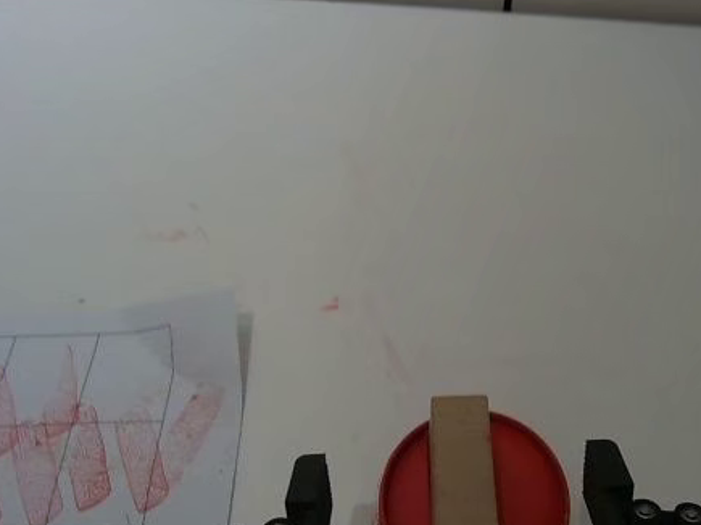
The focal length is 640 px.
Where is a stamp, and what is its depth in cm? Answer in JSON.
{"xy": [464, 477], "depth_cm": 20.6}
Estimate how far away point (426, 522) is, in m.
0.217
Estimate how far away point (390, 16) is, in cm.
37.1
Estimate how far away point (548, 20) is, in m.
0.379
